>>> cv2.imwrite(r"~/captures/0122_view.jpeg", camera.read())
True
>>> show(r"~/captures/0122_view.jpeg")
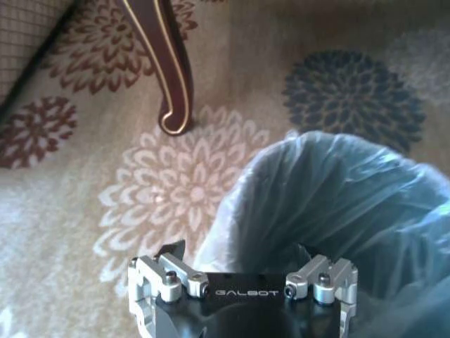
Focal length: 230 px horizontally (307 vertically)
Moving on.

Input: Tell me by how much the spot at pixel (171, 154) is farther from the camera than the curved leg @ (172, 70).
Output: 8.4 centimetres.
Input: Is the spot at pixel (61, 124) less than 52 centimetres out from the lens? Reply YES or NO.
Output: NO.
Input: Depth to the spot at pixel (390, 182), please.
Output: 23.7 centimetres.
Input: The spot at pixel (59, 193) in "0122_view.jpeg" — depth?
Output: 55.8 centimetres.
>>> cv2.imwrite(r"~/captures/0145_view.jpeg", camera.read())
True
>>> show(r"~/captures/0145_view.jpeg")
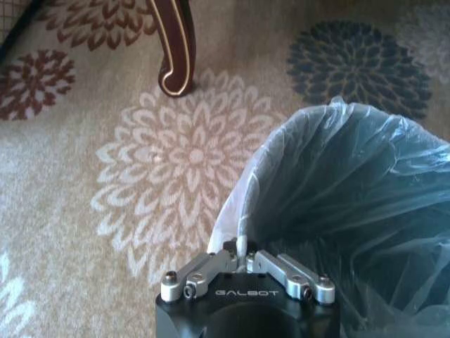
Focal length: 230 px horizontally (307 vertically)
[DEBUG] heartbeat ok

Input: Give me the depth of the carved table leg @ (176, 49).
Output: 53.0 centimetres.
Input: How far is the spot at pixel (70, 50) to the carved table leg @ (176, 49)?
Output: 40.5 centimetres.
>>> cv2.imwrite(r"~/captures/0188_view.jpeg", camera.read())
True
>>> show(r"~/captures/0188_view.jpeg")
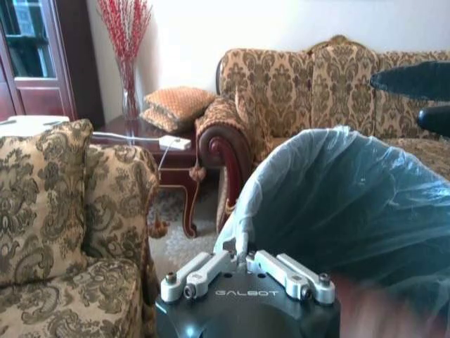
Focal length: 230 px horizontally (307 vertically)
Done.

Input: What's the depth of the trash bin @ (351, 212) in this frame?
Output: 23.8 centimetres.
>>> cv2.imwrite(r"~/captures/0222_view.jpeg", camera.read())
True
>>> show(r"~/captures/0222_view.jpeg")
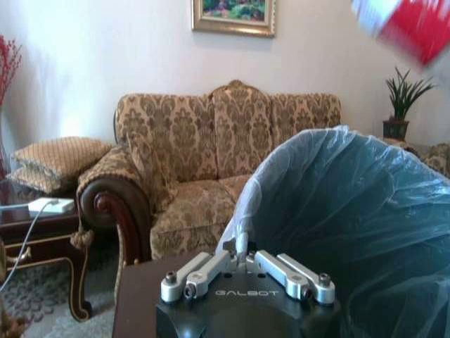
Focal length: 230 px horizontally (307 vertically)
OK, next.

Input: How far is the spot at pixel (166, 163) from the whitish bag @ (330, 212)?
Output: 161.3 centimetres.
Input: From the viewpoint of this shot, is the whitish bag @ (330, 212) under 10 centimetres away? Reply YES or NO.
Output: NO.
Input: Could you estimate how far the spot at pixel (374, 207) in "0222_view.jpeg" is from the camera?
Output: 23.8 centimetres.
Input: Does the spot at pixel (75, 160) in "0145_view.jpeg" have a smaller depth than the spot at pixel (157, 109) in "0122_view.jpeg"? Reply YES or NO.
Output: YES.
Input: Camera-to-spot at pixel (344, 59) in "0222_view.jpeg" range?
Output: 253.3 centimetres.
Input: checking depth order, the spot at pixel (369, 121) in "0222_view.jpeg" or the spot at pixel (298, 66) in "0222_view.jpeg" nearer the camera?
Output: The spot at pixel (298, 66) in "0222_view.jpeg".
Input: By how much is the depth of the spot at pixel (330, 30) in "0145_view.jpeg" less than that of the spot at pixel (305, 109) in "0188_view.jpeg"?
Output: 115.0 centimetres.
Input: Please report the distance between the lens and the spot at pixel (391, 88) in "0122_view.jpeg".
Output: 66.6 centimetres.
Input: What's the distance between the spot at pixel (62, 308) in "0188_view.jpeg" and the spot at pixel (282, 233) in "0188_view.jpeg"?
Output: 69.4 centimetres.
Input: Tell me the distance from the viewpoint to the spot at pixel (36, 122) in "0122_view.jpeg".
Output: 67.7 centimetres.
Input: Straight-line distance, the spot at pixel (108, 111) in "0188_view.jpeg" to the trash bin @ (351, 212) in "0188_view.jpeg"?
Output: 238.3 centimetres.
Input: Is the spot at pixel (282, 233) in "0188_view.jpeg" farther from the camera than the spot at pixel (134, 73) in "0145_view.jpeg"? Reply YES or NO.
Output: NO.
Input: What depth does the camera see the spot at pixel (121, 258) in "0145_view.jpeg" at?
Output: 43.8 centimetres.
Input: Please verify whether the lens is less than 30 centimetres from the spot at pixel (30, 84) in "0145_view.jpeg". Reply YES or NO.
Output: NO.
